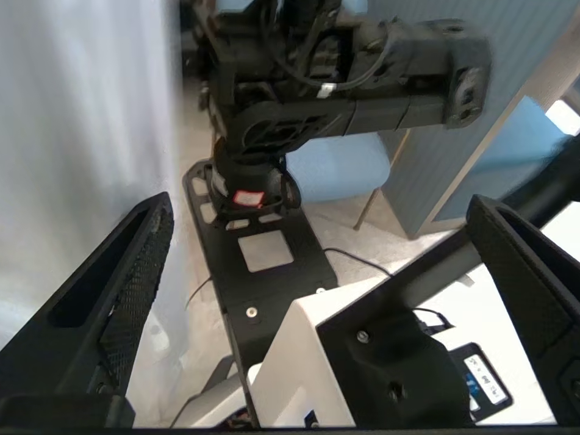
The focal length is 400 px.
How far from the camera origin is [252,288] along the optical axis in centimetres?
47.5

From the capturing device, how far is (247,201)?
504 mm

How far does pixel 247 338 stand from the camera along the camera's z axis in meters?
0.438

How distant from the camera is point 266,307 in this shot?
46.4 centimetres

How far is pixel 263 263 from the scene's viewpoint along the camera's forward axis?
1.633 ft

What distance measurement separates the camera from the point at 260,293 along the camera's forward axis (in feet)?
1.552

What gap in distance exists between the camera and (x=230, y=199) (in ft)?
1.638

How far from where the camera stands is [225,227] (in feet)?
1.697

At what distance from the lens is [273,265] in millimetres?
498
